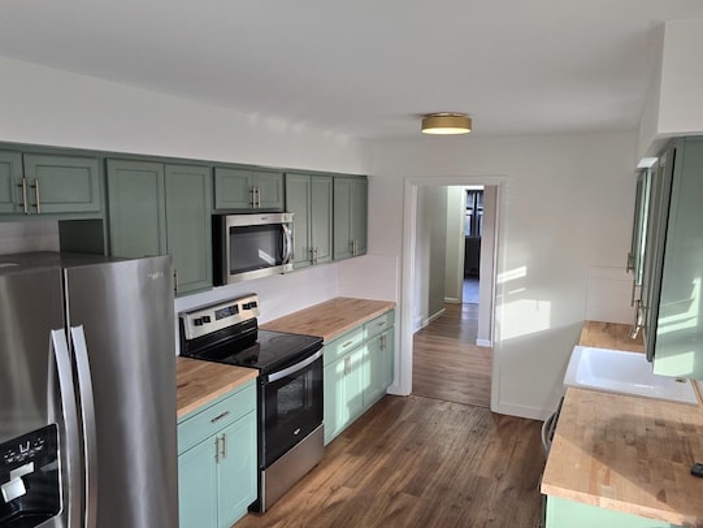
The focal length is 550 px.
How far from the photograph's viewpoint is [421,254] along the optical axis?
736 centimetres

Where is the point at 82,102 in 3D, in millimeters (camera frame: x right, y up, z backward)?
(-1182, 711, -2424)

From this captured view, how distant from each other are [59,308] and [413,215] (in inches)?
142

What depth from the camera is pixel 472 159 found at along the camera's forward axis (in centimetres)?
464

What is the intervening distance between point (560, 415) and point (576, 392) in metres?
0.37

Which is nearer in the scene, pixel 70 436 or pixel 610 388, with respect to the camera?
pixel 70 436

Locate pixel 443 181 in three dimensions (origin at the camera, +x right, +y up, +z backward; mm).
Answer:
(806, 720, -4795)

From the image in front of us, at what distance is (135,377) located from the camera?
207cm

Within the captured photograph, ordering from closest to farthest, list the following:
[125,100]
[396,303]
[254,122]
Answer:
[125,100], [254,122], [396,303]

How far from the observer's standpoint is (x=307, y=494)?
11.4 ft

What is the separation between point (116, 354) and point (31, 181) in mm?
780

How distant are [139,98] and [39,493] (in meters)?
1.81

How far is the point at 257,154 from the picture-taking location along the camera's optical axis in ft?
11.8

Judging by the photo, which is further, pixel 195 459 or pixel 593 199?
pixel 593 199

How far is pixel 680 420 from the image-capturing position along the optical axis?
2.57 m

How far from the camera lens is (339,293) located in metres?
5.25

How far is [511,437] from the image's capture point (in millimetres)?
4329

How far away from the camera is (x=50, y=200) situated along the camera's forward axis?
2.22m

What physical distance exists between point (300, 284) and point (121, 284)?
2688mm

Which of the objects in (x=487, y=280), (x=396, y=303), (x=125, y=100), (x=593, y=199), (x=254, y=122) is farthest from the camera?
(x=487, y=280)

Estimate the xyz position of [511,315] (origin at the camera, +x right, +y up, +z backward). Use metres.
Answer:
(1.35, -0.44, -4.64)

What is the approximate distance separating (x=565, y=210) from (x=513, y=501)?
2233 millimetres

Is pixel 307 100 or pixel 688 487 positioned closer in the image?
pixel 688 487
